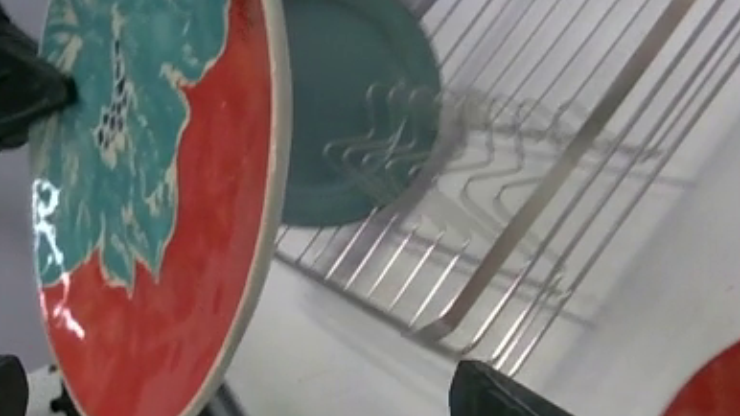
Please check if the fingers are aligned to the floral plate at (x=160, y=173) within 30 millimetres.
Answer: no
Does the TCP fall short of the floral plate at (x=160, y=173) after 70 millimetres along its heading?
Answer: yes
